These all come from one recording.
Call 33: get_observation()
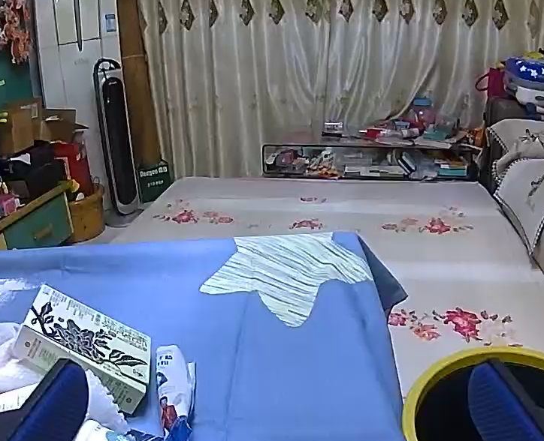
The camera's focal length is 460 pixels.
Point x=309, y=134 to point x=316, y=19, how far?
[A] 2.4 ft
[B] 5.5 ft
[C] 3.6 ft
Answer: [A] 2.4 ft
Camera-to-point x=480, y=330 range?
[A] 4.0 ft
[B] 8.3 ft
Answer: [A] 4.0 ft
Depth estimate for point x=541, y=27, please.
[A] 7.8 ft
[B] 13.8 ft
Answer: [A] 7.8 ft
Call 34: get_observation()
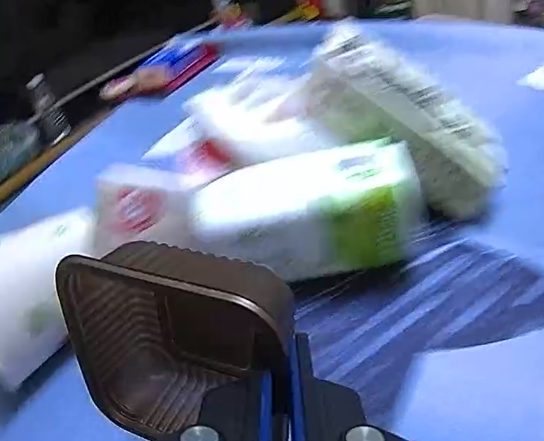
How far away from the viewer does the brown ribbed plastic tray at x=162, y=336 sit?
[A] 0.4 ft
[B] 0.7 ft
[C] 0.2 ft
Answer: [A] 0.4 ft
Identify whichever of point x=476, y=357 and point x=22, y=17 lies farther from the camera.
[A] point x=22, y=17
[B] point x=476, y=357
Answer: [A] point x=22, y=17
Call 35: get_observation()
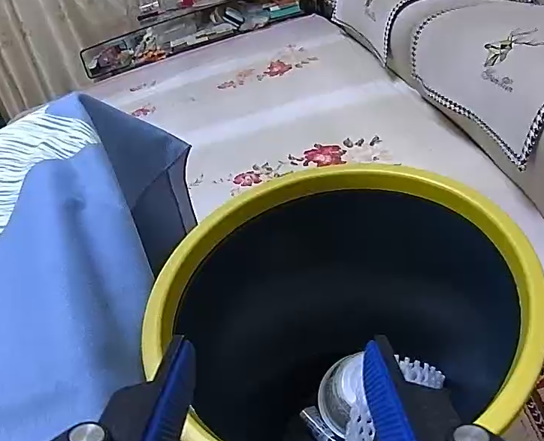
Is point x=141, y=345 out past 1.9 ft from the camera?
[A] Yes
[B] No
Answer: [B] No
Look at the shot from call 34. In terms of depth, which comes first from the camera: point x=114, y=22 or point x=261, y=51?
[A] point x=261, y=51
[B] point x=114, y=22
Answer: [A] point x=261, y=51
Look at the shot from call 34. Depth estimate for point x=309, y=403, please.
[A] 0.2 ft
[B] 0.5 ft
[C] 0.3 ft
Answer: [C] 0.3 ft
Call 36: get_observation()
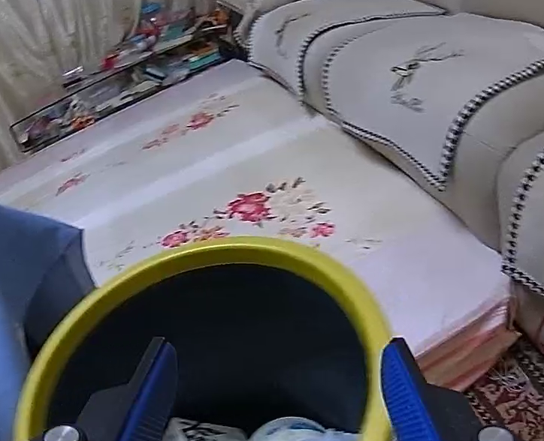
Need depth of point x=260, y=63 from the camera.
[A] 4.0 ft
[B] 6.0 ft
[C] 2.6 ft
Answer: [B] 6.0 ft
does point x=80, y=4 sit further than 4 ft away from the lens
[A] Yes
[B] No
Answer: [A] Yes
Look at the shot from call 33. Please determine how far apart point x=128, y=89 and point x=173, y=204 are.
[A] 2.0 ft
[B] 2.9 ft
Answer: [B] 2.9 ft
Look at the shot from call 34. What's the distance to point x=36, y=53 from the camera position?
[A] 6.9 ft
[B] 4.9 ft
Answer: [B] 4.9 ft
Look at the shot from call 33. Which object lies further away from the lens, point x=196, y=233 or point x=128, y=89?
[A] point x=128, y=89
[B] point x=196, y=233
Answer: [A] point x=128, y=89
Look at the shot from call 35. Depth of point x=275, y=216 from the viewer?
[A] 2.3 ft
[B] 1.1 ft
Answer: [B] 1.1 ft
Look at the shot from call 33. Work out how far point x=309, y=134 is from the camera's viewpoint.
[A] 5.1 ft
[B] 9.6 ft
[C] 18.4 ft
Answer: [B] 9.6 ft
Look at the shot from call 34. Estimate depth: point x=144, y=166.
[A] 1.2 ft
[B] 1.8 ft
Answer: [A] 1.2 ft
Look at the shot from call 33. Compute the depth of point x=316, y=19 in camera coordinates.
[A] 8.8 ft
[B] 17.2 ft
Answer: [A] 8.8 ft
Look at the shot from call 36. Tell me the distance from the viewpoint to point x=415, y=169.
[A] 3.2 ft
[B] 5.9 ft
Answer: [A] 3.2 ft
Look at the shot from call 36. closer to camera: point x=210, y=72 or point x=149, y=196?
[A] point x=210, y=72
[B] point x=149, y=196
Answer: [B] point x=149, y=196
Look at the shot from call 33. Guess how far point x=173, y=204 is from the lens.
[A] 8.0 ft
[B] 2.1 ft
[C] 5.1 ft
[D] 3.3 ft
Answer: [A] 8.0 ft
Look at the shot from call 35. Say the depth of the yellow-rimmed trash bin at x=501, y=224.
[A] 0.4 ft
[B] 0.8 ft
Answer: [B] 0.8 ft
